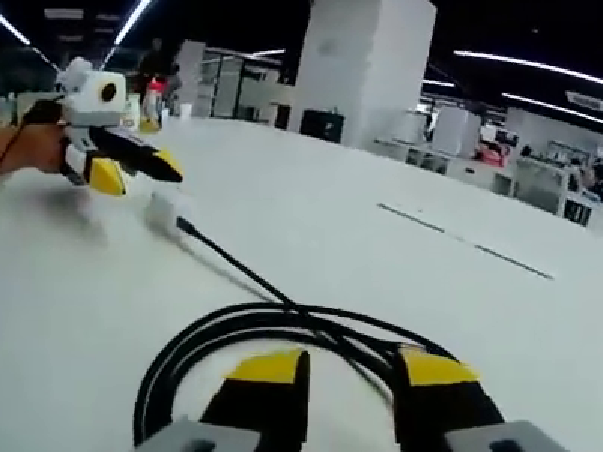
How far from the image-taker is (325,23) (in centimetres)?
310.5

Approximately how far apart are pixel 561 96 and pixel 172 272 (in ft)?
21.704

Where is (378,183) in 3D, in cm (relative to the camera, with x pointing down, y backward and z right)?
(-9.2, -67.6, 16.7)

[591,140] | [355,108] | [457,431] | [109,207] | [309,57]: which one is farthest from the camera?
[591,140]

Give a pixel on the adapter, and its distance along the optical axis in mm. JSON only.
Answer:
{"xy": [166, 212], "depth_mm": 300}

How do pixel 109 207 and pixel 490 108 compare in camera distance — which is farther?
pixel 490 108

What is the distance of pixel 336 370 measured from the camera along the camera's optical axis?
0.539 ft

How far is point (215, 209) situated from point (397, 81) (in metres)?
3.350

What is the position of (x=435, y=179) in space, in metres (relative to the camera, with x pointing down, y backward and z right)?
(-0.143, -0.902, 0.406)

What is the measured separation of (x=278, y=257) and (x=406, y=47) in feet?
11.777

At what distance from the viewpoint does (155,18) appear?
478.4 cm

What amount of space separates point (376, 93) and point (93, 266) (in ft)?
10.686

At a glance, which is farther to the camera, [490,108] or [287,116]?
[490,108]

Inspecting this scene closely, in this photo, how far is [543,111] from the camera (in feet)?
14.685

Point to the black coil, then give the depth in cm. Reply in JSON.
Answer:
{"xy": [287, 328], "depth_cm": 19.4}

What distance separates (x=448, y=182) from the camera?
0.903 m

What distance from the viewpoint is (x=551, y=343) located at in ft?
0.615

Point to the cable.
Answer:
(262,284)

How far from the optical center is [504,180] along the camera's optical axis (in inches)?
78.41

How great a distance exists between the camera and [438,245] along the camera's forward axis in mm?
369
